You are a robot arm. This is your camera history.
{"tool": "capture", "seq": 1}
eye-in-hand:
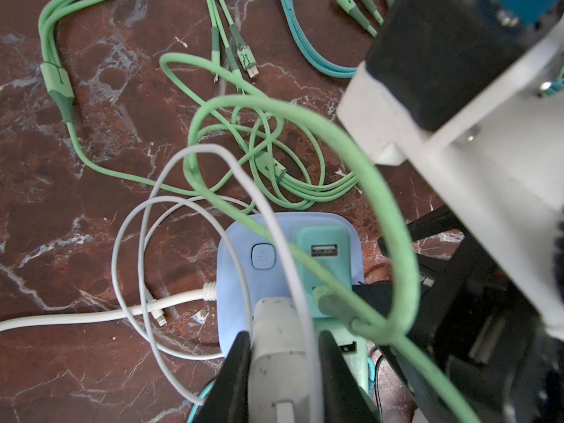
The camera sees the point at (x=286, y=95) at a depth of 191 mm.
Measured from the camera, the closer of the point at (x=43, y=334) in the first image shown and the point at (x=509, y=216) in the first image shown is the point at (x=509, y=216) in the first image shown.
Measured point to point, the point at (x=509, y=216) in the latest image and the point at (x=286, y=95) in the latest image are 168 mm apart.
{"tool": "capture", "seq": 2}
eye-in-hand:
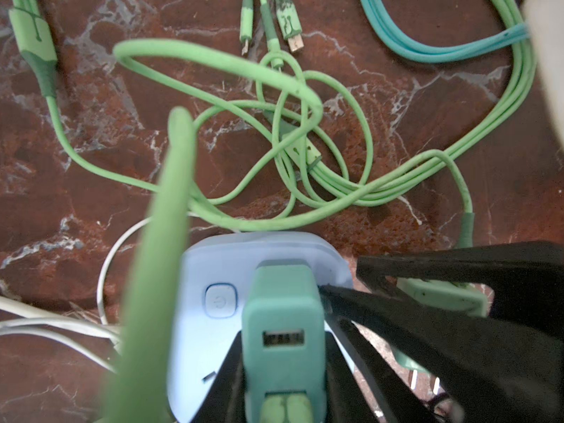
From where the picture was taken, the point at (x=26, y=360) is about 162 mm away.
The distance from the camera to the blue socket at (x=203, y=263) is 115 mm.
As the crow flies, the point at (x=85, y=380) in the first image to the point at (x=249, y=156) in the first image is 201 mm.
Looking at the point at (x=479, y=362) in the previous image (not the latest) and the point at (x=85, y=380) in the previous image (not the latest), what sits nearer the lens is the point at (x=479, y=362) in the previous image (not the latest).
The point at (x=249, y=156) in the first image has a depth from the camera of 180 mm.
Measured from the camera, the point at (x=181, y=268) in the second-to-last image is 186 mm away.
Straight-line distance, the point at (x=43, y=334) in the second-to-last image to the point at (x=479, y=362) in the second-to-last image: 266 mm.
